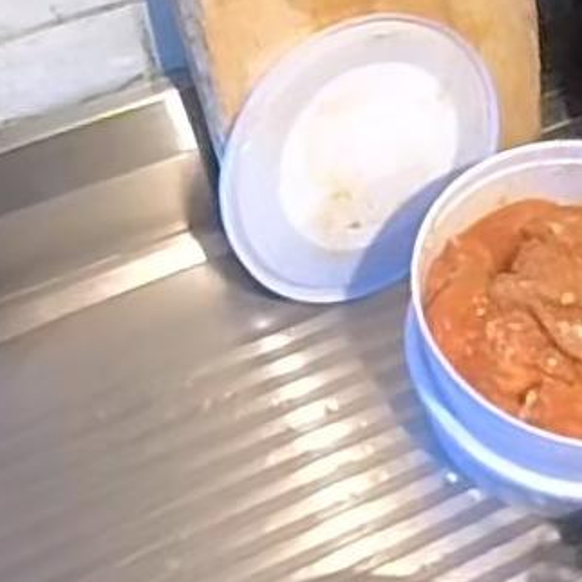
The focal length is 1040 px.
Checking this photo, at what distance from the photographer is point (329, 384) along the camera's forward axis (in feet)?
2.444

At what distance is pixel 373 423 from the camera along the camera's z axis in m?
0.730

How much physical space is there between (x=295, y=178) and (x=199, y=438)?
0.189m

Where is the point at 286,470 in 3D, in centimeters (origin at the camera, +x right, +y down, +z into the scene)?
(-0.2, 11.8, 71.8)

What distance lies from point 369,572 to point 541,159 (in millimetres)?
288

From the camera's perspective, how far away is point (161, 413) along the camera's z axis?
0.739m

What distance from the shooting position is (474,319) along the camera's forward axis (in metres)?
0.633

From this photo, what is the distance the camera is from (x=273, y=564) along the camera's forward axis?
0.689 meters

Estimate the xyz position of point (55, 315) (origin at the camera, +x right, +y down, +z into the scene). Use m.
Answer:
(-0.172, 0.016, 0.785)

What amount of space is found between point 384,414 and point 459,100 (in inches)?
8.82

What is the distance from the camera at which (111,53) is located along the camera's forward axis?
27.15 inches

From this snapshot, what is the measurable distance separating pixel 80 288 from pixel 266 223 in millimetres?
167

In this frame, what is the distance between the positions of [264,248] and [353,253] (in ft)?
0.233

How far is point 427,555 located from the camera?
697 millimetres

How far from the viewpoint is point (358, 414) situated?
73.3 cm

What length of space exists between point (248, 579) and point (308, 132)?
28.4cm

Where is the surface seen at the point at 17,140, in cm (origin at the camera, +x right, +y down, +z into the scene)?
(-19.1, -10.6, 73.2)

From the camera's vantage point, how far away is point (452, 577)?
0.682 meters
